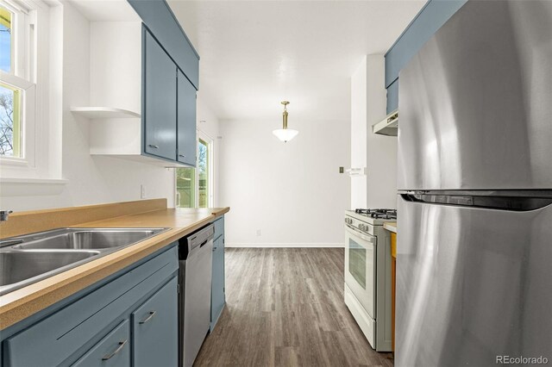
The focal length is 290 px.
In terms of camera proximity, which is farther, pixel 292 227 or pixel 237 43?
pixel 292 227

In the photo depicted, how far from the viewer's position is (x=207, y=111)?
4.61 meters

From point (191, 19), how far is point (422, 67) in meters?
1.96

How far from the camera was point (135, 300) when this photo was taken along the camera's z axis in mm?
1070

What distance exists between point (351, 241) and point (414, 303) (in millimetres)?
1621

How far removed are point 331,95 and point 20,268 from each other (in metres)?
3.81

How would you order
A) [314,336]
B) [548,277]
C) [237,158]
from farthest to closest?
[237,158], [314,336], [548,277]

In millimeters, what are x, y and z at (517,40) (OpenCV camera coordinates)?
(521, -308, 621)

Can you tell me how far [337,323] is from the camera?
8.06 ft

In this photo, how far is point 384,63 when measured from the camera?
114 inches

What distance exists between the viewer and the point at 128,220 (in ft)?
6.16

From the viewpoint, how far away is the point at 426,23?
207 cm

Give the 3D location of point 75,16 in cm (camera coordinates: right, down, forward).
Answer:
(-112, -94, 161)

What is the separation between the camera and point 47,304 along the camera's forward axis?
63 centimetres

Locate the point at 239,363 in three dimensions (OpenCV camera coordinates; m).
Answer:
(-0.24, 1.19, 1.90)

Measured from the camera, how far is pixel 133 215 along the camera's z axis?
219 centimetres

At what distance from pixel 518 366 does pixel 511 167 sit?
423 millimetres

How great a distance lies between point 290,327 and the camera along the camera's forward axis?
93.7 inches

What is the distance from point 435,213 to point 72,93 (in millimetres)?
1862

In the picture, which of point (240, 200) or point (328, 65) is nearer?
point (328, 65)

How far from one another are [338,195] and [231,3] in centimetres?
419

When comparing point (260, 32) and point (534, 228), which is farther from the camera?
point (260, 32)

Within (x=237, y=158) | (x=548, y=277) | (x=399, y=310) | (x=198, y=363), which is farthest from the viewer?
(x=237, y=158)
